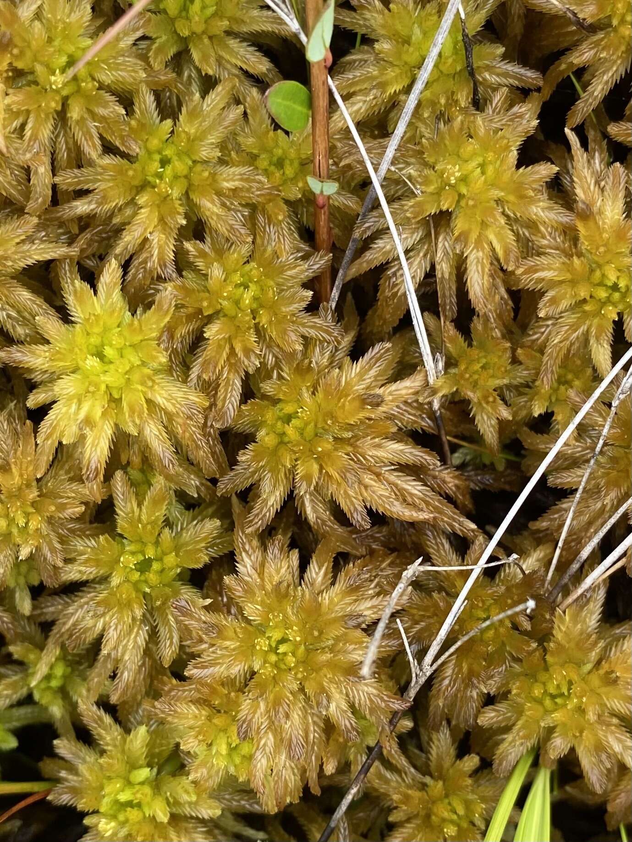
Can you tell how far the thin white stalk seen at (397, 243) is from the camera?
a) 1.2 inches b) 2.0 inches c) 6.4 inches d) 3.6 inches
d
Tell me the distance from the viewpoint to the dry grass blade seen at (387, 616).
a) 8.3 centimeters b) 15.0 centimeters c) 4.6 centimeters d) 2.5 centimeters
a
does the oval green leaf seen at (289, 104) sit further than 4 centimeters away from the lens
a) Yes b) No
a
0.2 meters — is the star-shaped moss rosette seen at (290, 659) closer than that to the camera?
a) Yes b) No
a
